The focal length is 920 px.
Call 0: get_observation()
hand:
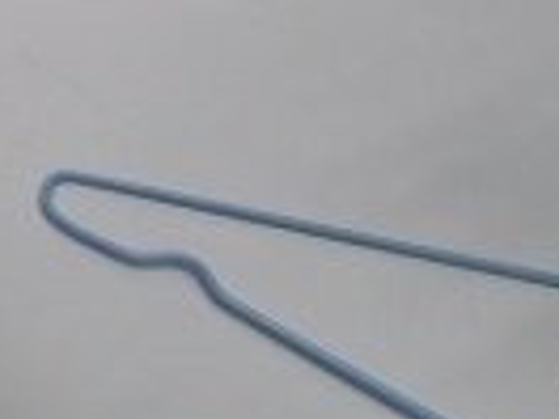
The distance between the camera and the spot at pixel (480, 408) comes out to 33.0cm.
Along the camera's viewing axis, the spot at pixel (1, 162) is 36.9cm out.
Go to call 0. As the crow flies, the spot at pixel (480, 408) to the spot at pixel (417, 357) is 2.6cm.
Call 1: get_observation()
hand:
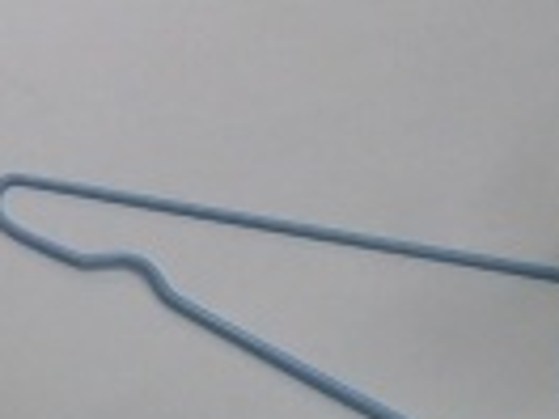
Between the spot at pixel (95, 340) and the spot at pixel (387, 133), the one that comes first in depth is the spot at pixel (95, 340).
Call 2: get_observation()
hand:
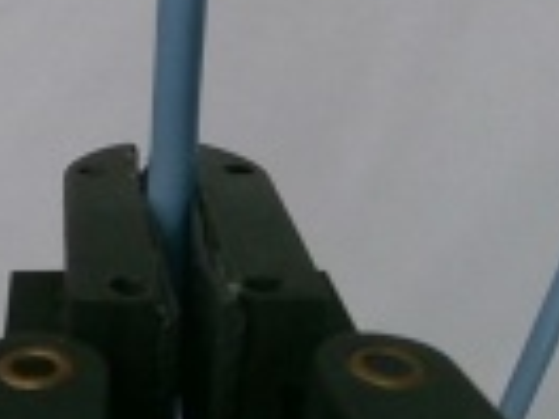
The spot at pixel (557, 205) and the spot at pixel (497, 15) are 5.3cm apart.
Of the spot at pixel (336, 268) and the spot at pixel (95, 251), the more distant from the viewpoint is the spot at pixel (336, 268).
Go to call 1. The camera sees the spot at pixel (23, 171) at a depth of 36.8cm.
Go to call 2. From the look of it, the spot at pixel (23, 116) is 28.2cm from the camera.
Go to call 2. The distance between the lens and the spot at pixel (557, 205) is 24.1cm.
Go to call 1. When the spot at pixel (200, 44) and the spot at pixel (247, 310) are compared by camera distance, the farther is the spot at pixel (200, 44).
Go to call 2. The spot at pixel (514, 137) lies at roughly 24.7cm from the camera.
